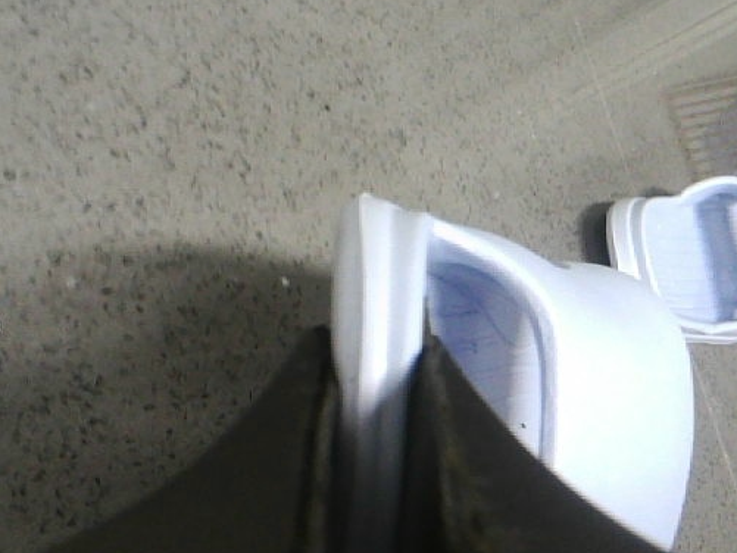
between the point at (577, 443) and the point at (343, 387) which is further from camera
Answer in a sentence.
The farther one is the point at (577, 443).
The point at (456, 25) closer than the point at (294, 228)? Yes or no?
no
Of the point at (567, 130) and the point at (317, 456), which one is farther from the camera? Answer in a sentence.
I think the point at (567, 130).
The point at (317, 456) from the point at (577, 443), distance? (Unit: m) Tell me briefly.
0.089m or so.
If you stretched a string from the point at (294, 228) straight to the point at (567, 130), how long would it be? (Unit: m) Answer in a sentence.
It comes to 0.235m.
